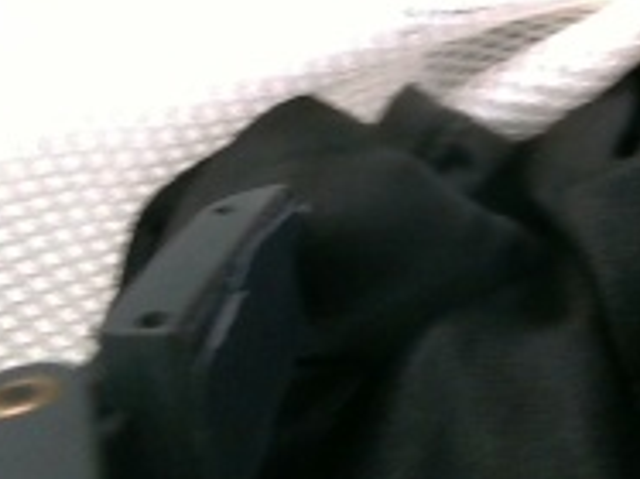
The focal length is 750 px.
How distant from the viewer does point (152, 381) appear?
7.0 centimetres

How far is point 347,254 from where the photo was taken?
0.318ft

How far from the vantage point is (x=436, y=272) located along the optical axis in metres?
0.096

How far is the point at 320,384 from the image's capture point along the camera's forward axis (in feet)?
0.319

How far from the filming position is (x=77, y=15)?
34.0 centimetres

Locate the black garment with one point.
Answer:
(501,446)

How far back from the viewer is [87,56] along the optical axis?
0.321 meters
